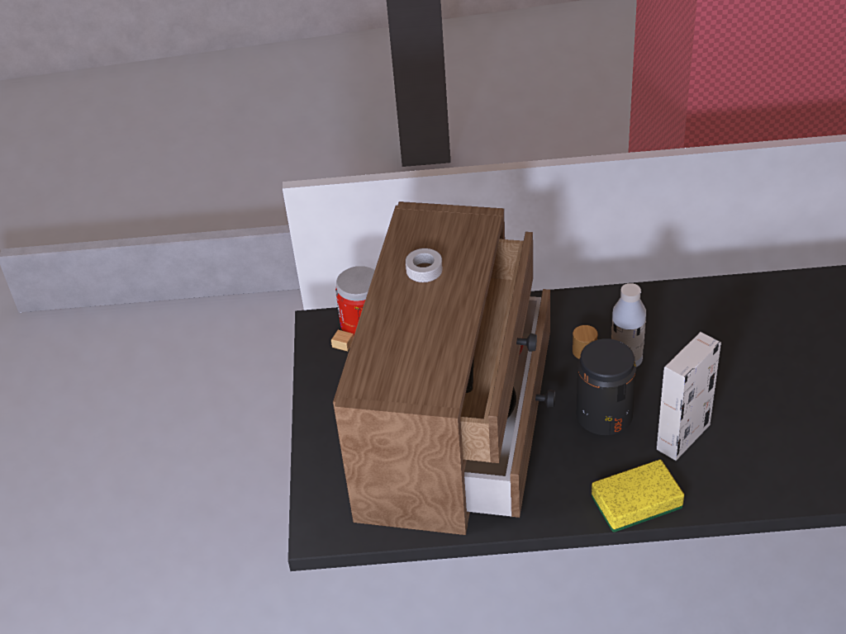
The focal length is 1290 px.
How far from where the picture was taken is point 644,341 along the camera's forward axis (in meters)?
2.060

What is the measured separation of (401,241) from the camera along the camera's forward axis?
6.398 feet

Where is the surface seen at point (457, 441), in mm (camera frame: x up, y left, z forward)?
(-166, -46, 1716)

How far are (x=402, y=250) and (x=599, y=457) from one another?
0.432 meters

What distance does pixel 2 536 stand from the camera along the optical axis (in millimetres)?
3055

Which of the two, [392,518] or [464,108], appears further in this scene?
[464,108]

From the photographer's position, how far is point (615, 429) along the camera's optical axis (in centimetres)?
196.3

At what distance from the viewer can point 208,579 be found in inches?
115.27

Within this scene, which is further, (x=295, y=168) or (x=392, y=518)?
(x=295, y=168)

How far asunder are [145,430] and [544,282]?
1.282m

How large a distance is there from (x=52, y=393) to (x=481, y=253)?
183.6 centimetres

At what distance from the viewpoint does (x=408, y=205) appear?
2.010m

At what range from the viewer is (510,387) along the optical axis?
1847 millimetres

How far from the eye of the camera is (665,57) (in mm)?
2748

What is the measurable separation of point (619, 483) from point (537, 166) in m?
0.660

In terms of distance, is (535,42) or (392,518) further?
(535,42)

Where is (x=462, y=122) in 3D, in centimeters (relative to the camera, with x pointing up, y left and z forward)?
(62.7, -12.7, 414.9)
